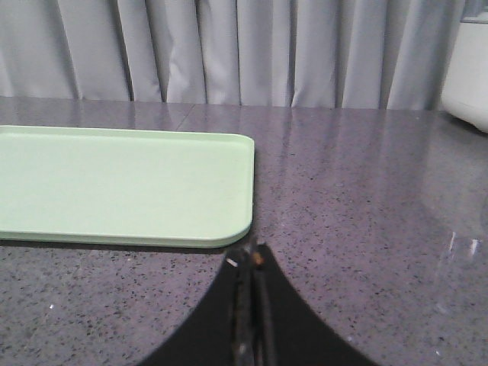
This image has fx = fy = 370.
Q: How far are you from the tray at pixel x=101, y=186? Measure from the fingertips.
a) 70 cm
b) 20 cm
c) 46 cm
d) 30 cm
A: d)
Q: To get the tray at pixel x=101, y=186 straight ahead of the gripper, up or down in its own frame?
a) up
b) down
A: b)
